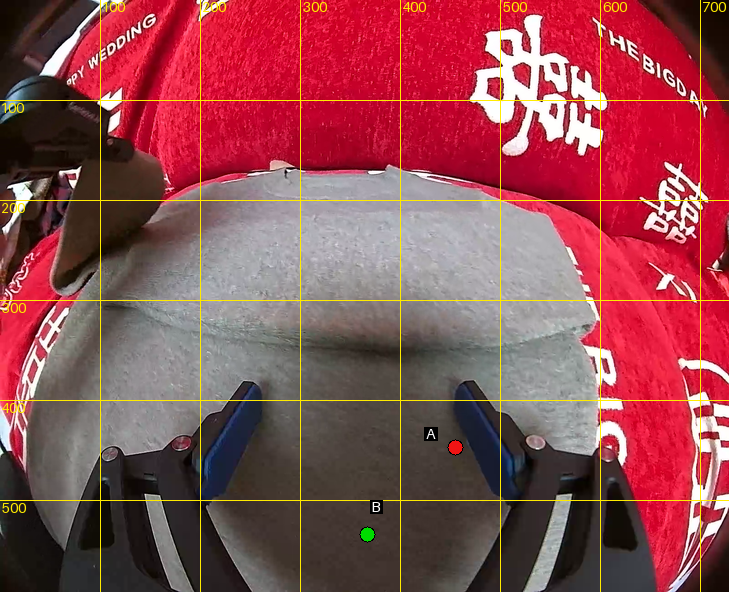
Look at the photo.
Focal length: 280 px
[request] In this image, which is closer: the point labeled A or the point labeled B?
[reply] the point labeled B
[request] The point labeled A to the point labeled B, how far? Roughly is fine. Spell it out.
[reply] five centimetres
